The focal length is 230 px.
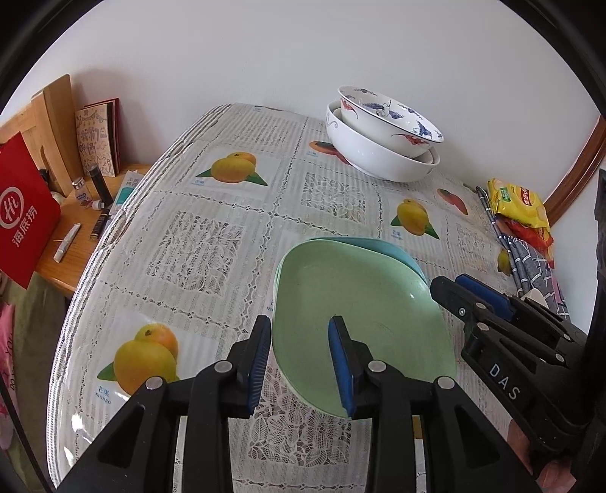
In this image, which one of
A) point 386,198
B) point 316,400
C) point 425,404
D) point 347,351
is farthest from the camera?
point 386,198

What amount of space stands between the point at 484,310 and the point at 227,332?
0.587ft

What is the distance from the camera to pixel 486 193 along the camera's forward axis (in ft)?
1.364

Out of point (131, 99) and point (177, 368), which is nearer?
point (177, 368)

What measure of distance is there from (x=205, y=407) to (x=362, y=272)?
163mm

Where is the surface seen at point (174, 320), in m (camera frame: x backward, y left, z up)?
(-0.165, 0.100, -0.045)

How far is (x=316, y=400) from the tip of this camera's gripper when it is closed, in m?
0.049

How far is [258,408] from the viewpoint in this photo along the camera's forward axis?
0.482 feet

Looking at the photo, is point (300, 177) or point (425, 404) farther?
point (300, 177)

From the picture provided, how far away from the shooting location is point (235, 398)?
0.218ft

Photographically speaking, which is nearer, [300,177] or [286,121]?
[300,177]

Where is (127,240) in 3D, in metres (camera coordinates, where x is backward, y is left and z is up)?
(-0.188, 0.173, 0.024)

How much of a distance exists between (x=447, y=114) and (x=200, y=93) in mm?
524

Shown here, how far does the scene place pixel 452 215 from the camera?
0.330m

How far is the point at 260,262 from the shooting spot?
0.210m

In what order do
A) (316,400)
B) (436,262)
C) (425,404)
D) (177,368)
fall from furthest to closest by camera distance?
1. (436,262)
2. (177,368)
3. (316,400)
4. (425,404)

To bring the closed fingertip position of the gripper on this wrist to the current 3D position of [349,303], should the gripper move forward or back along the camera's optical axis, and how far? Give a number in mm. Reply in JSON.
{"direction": "forward", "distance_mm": 48}

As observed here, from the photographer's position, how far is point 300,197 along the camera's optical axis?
264 mm

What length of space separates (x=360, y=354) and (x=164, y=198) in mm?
249

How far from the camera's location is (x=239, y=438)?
130 mm

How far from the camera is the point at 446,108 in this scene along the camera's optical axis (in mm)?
331

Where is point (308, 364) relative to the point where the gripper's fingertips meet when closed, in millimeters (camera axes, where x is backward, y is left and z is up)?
(-9, -6, -29)

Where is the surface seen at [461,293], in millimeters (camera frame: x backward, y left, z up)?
(-123, -105, -19)

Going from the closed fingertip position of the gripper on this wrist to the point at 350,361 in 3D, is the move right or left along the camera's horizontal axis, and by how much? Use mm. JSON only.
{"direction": "right", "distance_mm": 19}

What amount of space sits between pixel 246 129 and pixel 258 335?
0.351m

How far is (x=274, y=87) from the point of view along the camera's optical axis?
35.7 cm

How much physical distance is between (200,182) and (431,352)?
0.968 ft
